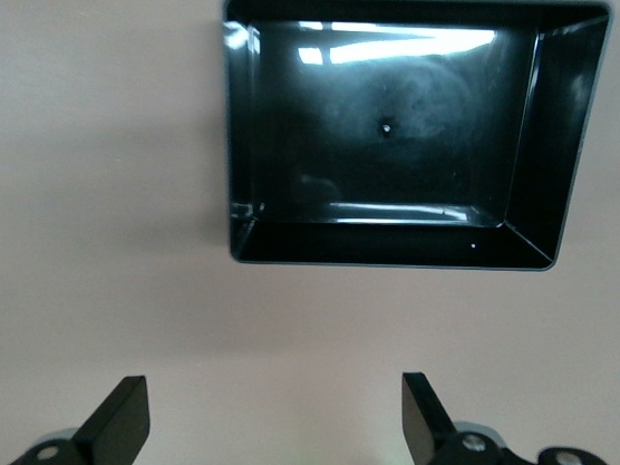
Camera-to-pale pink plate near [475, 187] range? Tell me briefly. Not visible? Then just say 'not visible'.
not visible

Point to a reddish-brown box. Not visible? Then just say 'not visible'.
not visible

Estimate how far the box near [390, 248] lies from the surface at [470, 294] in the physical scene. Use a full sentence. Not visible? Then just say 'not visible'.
The straight-line distance between the surface at [470, 294] and the box near [390, 248] is 157 mm.

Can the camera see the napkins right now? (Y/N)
N.

